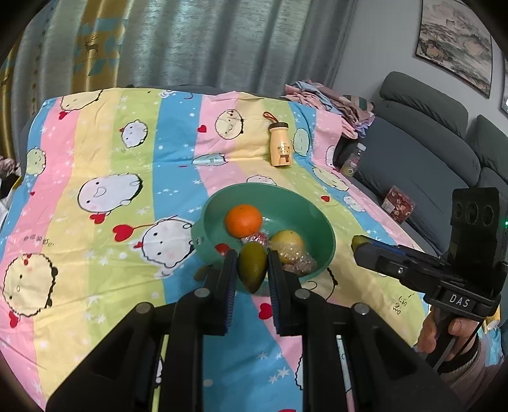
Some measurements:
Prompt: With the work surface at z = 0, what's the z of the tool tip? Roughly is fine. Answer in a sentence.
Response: The tips are 0.15 meters up.

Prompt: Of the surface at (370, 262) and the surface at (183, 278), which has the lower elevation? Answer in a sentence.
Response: The surface at (183, 278) is lower.

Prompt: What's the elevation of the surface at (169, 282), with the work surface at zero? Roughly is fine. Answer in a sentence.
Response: Its height is 0.00 meters.

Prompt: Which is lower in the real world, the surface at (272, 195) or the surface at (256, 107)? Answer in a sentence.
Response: It's the surface at (272, 195).

